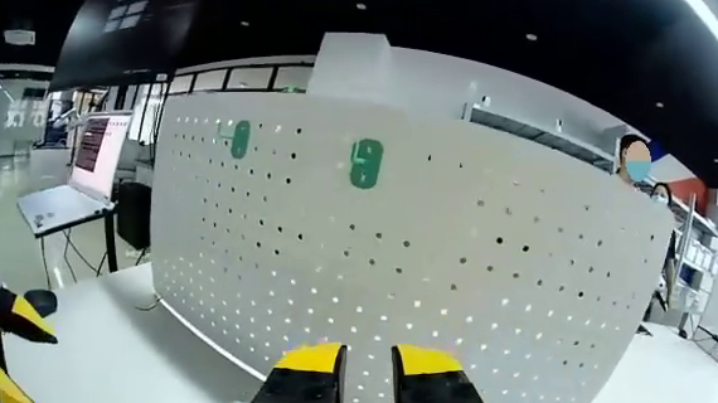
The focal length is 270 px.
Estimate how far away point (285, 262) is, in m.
0.27
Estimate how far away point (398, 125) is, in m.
0.22
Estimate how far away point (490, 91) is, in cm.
233.3
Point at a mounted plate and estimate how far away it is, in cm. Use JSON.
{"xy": [367, 163], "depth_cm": 23.2}
